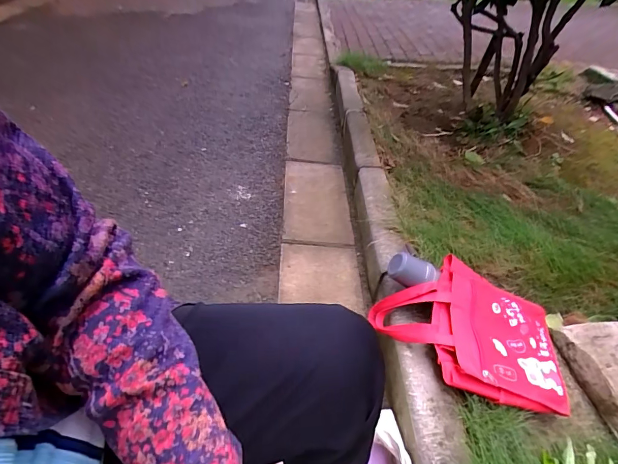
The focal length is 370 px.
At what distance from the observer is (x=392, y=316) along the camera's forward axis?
84.2 centimetres

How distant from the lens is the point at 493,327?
30.60 inches

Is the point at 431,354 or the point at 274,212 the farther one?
the point at 274,212

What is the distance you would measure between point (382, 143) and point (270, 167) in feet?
1.479

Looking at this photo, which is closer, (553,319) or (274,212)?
(553,319)

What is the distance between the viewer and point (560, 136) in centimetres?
171.2

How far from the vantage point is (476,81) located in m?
1.814

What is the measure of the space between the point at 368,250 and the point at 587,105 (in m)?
1.820

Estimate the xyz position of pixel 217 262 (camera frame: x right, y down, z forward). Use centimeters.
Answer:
(-26.9, 8.9, 109.5)

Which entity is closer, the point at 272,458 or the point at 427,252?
the point at 272,458

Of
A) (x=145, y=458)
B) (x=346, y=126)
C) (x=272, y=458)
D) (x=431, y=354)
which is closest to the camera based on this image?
(x=145, y=458)

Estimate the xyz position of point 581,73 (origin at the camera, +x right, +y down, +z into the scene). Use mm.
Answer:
(1593, -928, 2184)

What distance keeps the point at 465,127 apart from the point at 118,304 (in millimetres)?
1631

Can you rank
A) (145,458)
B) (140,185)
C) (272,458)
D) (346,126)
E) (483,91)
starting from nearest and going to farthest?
(145,458)
(272,458)
(140,185)
(346,126)
(483,91)

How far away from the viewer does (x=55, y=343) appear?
0.800 ft

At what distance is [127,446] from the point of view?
9.29 inches

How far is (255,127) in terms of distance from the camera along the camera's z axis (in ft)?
5.778

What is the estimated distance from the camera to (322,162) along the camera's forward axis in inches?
62.05

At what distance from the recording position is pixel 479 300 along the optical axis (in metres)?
0.802

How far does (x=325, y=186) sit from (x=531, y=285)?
73.2 centimetres

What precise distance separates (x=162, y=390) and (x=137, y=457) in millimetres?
41

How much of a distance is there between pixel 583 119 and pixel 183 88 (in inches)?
86.87

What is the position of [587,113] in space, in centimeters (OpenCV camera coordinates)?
(146.7, -62.5, 197.1)
